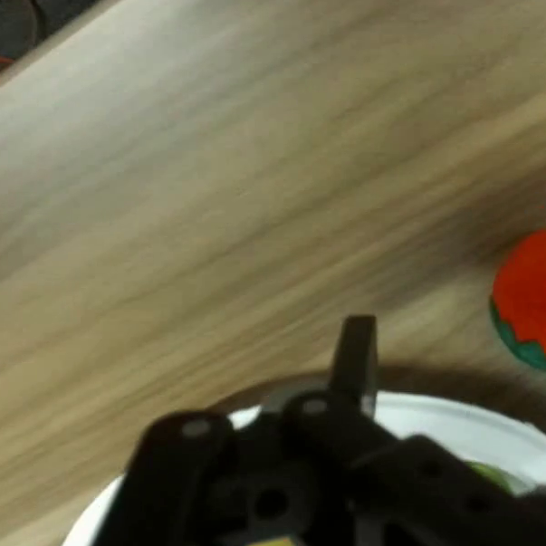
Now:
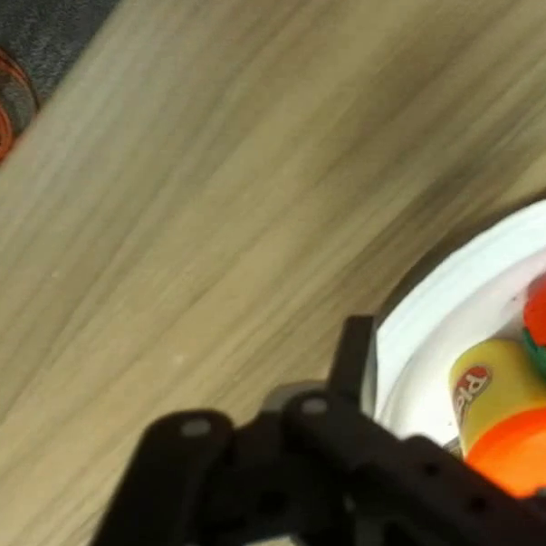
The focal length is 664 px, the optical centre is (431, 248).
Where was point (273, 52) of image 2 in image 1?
[75, 190]
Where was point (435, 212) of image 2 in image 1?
[215, 373]
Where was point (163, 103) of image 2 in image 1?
out of view
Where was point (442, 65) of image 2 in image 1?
[239, 241]
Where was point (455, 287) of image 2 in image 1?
hidden
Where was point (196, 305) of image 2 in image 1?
out of view
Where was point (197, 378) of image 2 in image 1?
out of view
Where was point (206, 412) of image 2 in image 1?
on the gripper
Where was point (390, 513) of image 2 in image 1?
on the gripper
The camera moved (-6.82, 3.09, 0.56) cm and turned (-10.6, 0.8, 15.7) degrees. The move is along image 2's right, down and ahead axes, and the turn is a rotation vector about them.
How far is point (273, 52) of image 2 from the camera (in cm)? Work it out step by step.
Match in image 1: (75, 190)
Lens distortion: small
Corrected for the turn = (75, 190) rotated by (10.6, -0.8, -15.7) degrees = (36, 168)
Parallax in x = 36 − 273 = -237 px
Pixels from centre = 36 − 431 = -395 px
Depth = (focal length × move right − pixels from centre × move ahead) / parallax = (664 × (-6.82) − (-395) × 0.56) / (-237) = (-4528.48 − (-221.2)) / (-237) = -4307.28 / (-237) = 18.2 cm
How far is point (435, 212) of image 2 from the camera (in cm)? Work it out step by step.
Match in image 1: (215, 373)
Lens distortion: small
Corrected for the turn = (215, 373) rotated by (10.6, -0.8, -15.7) degrees = (235, 304)
Parallax in x = 235 − 435 = -200 px
Pixels from centre = 235 − 431 = -196 px
Depth = (focal length × move right − pixels from centre × move ahead) / parallax = (664 × (-6.82) − (-196) × 0.56) / (-200) = (-4528.48 − (-109.76)) / (-200) = -4418.72 / (-200) = 22.1 cm
